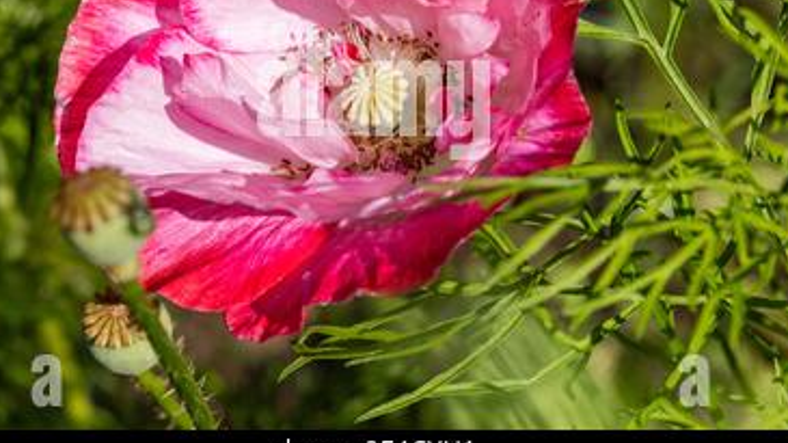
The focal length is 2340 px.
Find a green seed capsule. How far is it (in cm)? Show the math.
Location: (104, 217)
Endpoints: (74, 176), (134, 260)
Size in the image = sqrt((134 - 74)^2 + (260 - 176)^2) = 103 px
Physical size ≈ 1.2 cm
Distance from the camera = focal length * physical size / size in the image = 2340 * 1.2 / 103 = 27.3 cm
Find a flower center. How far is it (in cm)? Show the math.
Location: (376, 96)
Endpoints: (344, 27), (413, 176)
Size in the image = sqrt((413 - 344)^2 + (176 - 27)^2) = 164 px
Physical size ≈ 2.3 cm
Distance from the camera = focal length * physical size / size in the image = 2340 * 2.3 / 164 = 32.8 cm
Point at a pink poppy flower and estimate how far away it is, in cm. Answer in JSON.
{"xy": [329, 57], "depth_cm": 33.1}
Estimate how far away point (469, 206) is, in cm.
28.5
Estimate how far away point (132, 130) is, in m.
0.315
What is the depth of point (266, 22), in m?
0.328
